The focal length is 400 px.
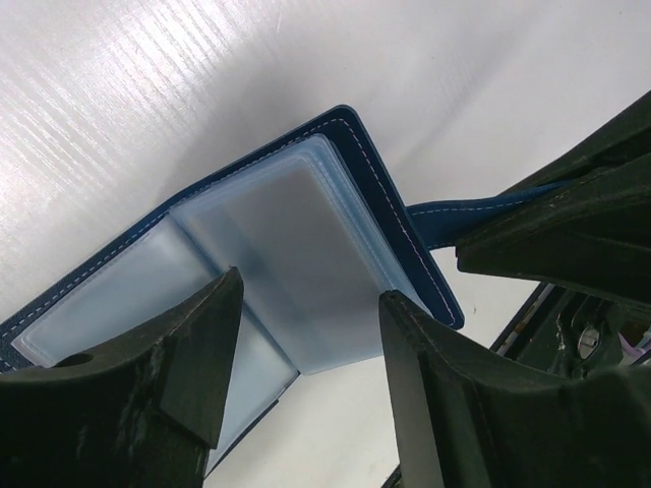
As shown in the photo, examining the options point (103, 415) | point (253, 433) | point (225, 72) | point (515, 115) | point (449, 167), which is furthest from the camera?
point (515, 115)

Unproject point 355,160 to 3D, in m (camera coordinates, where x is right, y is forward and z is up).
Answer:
(0.009, 0.126, 0.028)

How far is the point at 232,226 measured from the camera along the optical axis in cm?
14.1

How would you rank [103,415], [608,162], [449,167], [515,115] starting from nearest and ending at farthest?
[103,415], [608,162], [449,167], [515,115]

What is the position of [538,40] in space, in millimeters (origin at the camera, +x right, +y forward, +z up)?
(131, 246, 130)

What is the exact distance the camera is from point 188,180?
0.156 meters

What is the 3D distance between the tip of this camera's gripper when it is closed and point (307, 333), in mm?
22

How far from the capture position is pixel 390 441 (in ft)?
0.777

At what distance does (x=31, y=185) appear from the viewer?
131mm

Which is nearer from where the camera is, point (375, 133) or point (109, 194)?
point (109, 194)

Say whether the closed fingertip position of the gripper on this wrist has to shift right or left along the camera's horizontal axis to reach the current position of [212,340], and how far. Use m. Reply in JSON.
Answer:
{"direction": "left", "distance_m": 0.029}

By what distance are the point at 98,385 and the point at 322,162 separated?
0.281 ft

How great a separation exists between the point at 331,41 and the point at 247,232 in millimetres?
98

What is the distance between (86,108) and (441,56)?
0.170 metres

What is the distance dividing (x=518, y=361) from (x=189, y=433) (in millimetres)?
264

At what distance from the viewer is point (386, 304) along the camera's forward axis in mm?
133

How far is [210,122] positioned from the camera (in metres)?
0.156

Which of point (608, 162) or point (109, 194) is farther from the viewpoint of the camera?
point (109, 194)

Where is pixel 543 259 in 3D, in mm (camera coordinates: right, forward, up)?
(67, 124, -3)

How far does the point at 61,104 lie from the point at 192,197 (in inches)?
2.03

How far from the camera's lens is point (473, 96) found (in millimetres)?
226

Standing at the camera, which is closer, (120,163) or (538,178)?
(538,178)

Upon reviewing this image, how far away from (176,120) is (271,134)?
0.038 m

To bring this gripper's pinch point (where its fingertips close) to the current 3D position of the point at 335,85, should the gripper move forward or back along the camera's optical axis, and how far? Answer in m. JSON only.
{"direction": "forward", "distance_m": 0.032}

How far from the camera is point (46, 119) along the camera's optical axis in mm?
130

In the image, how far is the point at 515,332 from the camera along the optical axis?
290mm

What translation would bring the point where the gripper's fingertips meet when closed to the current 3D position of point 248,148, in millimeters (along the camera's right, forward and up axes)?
(-27, 16, 60)
